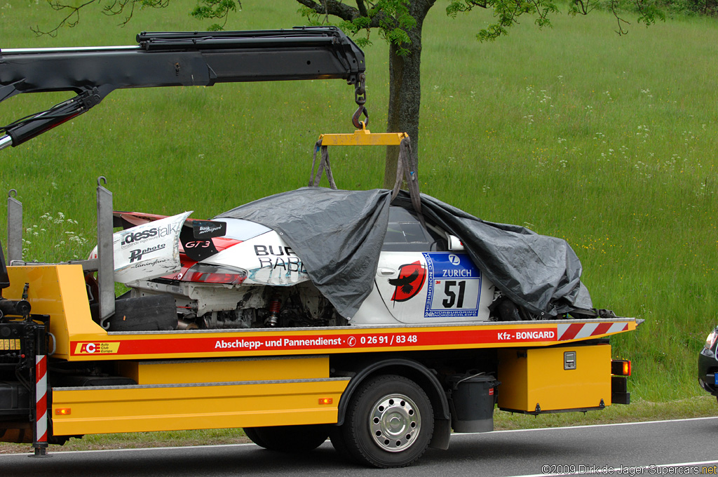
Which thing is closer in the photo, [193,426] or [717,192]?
[193,426]

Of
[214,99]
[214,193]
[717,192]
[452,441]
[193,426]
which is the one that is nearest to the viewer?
[193,426]

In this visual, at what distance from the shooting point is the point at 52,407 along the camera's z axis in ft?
42.1

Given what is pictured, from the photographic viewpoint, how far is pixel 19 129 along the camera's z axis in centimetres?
1386

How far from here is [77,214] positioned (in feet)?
104

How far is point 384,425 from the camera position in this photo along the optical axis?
15.3 meters

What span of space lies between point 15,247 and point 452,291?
4352 millimetres

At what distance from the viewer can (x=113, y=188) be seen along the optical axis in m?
34.2

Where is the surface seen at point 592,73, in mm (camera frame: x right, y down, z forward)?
(9662, -6823, 67750)

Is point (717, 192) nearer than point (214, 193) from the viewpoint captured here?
No

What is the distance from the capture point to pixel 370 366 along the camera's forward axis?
15.2 m

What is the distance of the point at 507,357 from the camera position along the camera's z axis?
1714 centimetres

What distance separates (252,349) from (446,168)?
2616 cm

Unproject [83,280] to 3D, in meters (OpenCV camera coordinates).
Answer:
(-2.23, 0.34, 13.25)

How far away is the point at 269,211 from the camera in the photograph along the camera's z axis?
16.4m

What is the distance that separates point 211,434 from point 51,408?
656cm

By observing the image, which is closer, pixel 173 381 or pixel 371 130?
pixel 173 381

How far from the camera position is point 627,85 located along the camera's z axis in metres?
64.1

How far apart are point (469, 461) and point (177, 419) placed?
3.98 metres

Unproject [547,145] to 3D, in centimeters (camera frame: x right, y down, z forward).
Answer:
(538, -265, 4669)

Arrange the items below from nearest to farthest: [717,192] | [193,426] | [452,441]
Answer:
[193,426]
[452,441]
[717,192]

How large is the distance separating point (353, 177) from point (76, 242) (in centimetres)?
1030

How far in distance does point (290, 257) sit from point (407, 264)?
5.24 ft
